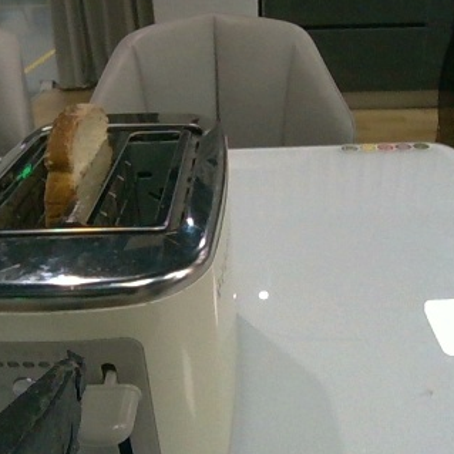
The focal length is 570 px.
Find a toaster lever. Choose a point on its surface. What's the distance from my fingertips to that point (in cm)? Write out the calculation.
Where the fingertips would meet: at (290, 361), depth ≈ 10.0 cm
Toaster lever: at (115, 406), depth ≈ 24.8 cm
Forward = object depth − fingertip depth = 24.8 − 10.0 = 14.8 cm
Right of the fingertips ≈ -6.5 cm
Down from the fingertips ≈ 5.3 cm
Distance = √(forward² + right² + down²) = √(14.8² + (-6.5)² + 5.3²) = 17.0 cm
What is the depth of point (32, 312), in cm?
24.6
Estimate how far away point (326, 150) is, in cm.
86.6
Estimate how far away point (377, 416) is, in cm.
42.4
